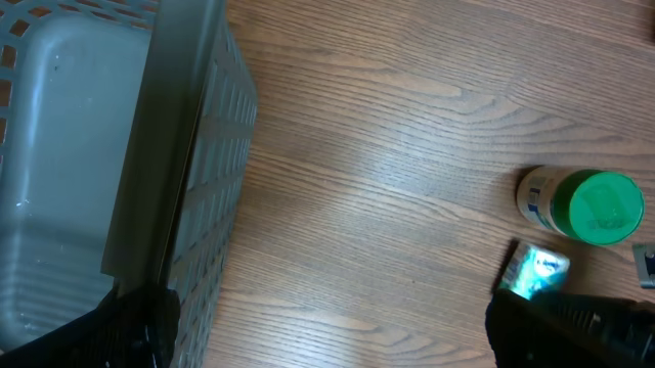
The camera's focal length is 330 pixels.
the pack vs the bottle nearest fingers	The bottle
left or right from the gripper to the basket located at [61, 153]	Left
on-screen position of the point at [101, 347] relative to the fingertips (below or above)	Below
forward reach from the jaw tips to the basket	10.4 inches
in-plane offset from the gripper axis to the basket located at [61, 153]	Left by 11.4 inches; down by 2.1 inches
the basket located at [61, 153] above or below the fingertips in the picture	Above
